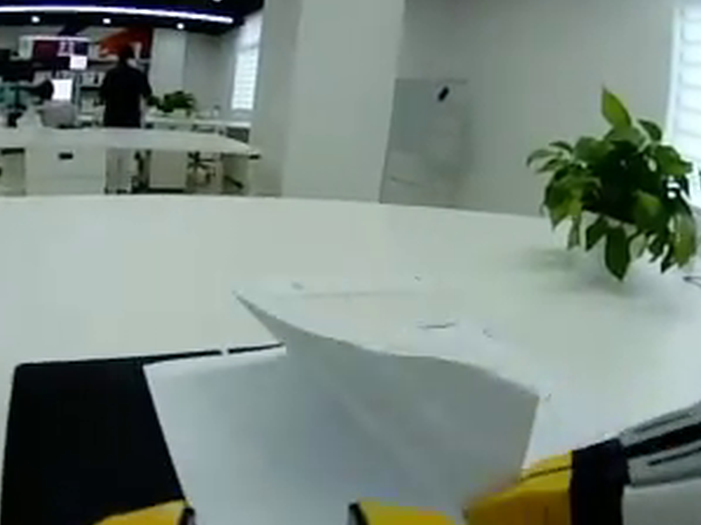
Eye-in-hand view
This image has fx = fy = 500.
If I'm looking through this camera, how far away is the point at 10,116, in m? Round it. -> 4.44 meters
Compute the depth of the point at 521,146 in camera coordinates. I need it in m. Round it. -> 3.05 meters
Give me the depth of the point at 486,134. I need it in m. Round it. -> 3.30 meters
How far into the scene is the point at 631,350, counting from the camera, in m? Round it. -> 0.59 meters
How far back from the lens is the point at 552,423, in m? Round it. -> 0.38 meters
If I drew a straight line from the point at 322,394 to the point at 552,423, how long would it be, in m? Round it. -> 0.20 meters
